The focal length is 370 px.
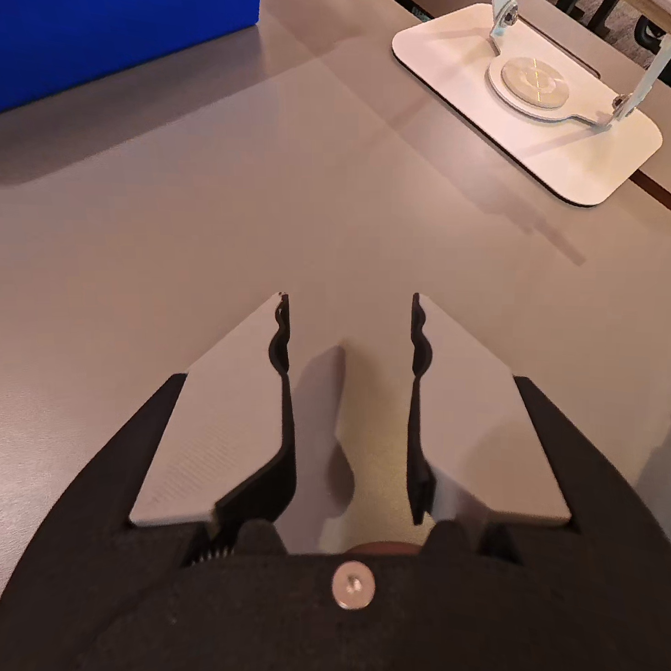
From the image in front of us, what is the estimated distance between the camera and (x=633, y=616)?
0.160 ft

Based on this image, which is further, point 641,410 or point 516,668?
point 641,410

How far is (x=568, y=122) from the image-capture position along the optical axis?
0.308m

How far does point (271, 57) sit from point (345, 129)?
8.9cm

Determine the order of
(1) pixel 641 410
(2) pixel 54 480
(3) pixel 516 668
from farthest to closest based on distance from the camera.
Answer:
(1) pixel 641 410 > (2) pixel 54 480 > (3) pixel 516 668

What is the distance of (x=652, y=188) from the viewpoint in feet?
0.971

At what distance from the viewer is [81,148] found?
8.89 inches

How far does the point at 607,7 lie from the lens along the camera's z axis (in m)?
1.717

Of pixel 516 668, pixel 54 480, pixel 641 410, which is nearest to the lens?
pixel 516 668

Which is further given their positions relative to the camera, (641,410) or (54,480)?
(641,410)

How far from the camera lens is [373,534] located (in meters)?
0.166

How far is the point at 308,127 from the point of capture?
10.35 inches

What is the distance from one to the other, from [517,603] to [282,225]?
21.3cm

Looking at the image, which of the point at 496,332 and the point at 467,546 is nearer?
the point at 467,546

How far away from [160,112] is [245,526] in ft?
0.906

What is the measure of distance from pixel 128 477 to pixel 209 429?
0.016 meters

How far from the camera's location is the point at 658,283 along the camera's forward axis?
0.254 m

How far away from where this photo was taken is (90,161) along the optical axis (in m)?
0.223

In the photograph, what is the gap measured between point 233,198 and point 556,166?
0.249 metres

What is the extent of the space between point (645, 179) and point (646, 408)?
0.212 m

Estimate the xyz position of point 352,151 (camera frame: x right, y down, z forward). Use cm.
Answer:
(1.3, -13.1, 26.0)

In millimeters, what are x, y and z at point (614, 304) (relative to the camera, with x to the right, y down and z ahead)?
(189, -21, 241)

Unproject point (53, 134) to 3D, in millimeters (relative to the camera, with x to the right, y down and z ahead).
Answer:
(-167, -120, 226)
